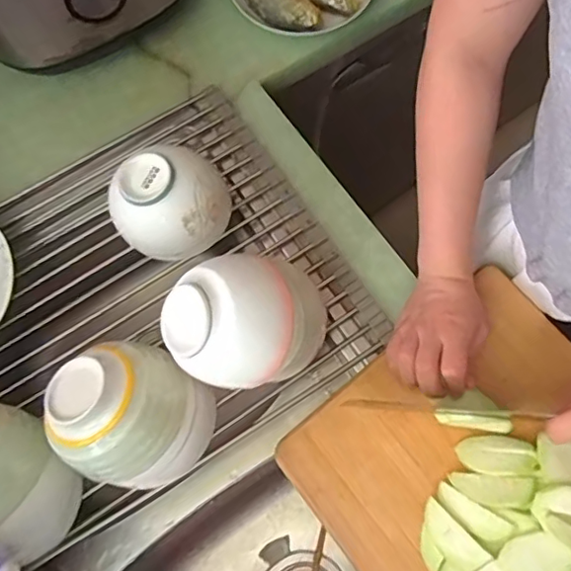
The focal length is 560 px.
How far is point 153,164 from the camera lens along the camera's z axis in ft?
1.739

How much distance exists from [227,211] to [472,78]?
295mm

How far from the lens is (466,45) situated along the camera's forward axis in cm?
38.0

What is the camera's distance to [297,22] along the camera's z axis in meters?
0.609

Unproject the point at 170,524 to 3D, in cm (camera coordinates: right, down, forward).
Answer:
(-10.3, 21.6, 54.5)

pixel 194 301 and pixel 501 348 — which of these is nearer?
pixel 194 301

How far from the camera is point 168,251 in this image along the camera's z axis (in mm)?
559

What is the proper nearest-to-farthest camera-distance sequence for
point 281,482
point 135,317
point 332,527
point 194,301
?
point 194,301, point 332,527, point 135,317, point 281,482

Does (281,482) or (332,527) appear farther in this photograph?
(281,482)

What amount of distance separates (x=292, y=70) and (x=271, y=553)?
58.2 centimetres

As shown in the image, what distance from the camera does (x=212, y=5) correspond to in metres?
0.669

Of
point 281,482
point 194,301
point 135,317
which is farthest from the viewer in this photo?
point 281,482

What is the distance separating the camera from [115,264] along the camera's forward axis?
0.590m

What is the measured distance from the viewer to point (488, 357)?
1.697 feet

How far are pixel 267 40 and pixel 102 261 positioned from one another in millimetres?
321

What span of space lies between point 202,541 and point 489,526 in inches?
15.12

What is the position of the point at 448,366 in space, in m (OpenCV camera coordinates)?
(0.132, 0.064, 0.447)

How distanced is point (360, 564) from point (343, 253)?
278 millimetres

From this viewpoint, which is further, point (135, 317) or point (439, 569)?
point (135, 317)

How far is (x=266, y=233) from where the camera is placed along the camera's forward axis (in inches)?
22.92

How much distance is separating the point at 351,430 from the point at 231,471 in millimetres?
125

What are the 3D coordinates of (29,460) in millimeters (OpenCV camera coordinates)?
(-201, 137, 479)

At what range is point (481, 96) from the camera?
41.0cm
